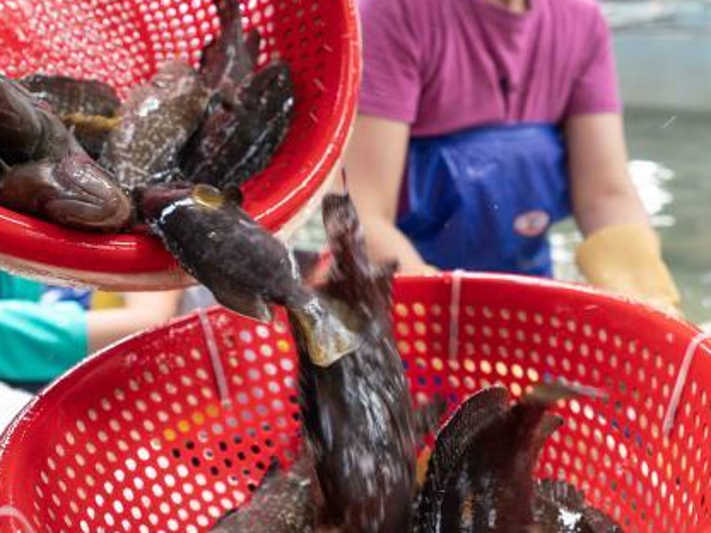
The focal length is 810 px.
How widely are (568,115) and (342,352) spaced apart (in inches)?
61.1

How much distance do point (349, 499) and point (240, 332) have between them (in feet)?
1.22

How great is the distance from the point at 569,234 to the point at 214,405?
476cm

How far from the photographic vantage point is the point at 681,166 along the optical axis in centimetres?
800

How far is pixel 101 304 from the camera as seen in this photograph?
254 cm

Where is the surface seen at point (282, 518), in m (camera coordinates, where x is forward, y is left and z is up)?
(1.21, 0.10, -0.34)

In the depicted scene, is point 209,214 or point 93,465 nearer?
point 209,214

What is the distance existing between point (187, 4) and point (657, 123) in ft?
33.9

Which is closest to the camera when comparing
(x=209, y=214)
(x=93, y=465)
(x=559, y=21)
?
(x=209, y=214)

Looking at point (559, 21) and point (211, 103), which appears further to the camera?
point (559, 21)

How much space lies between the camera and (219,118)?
1.34 metres

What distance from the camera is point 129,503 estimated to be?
126cm

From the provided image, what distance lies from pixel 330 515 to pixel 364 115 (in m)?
1.17

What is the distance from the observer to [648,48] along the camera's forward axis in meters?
12.0

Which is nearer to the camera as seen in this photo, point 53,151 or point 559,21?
point 53,151

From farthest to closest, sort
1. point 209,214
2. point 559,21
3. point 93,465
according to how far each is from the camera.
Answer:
1. point 559,21
2. point 93,465
3. point 209,214

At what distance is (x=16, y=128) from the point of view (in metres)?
1.12

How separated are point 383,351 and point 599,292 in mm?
351

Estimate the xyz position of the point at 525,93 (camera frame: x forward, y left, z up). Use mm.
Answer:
(2237, -489, 499)

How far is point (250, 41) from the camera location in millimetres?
1457

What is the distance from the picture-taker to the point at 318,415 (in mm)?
1078

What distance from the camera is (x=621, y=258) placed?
80.2 inches

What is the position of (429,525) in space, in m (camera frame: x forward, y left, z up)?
(1.16, -0.11, -0.34)
